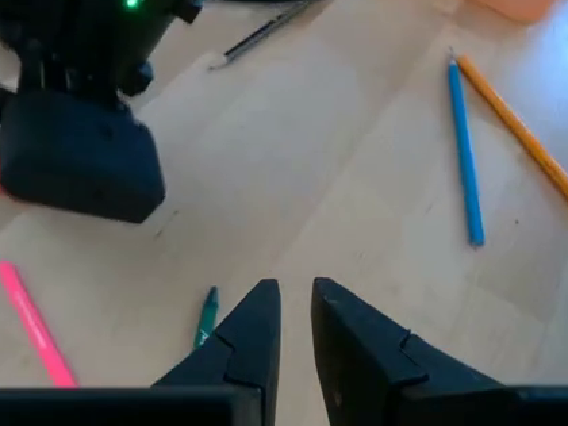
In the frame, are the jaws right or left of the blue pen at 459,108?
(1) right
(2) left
2
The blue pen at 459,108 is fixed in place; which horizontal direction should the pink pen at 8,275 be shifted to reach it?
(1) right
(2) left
1
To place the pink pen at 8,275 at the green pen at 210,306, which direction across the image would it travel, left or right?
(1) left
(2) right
2
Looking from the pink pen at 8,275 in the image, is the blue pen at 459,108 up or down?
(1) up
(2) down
1
